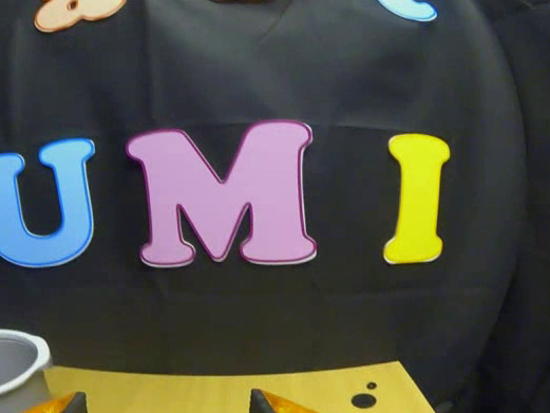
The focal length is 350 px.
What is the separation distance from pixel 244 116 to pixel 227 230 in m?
0.198

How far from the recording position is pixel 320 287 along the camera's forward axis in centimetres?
54.7

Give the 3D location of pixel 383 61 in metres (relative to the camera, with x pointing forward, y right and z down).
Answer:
(0.516, 0.207, -0.279)

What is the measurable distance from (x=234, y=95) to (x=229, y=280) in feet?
1.074

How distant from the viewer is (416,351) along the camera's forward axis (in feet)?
1.975

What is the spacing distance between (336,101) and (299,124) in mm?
77

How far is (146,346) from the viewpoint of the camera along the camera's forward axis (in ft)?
1.738

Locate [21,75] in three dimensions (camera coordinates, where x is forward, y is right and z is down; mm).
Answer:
(439, -415, -294)

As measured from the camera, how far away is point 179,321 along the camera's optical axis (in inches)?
20.79

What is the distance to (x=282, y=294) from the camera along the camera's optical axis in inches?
21.29

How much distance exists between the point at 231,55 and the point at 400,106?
11.20 inches

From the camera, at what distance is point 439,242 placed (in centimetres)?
56.2

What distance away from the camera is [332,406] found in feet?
1.409

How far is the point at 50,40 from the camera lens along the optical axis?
44.1 centimetres

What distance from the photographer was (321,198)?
525 millimetres

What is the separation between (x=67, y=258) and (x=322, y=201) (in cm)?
44.1

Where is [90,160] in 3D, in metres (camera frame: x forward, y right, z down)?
(0.480, -0.288, -0.094)

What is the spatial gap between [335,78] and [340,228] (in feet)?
0.880
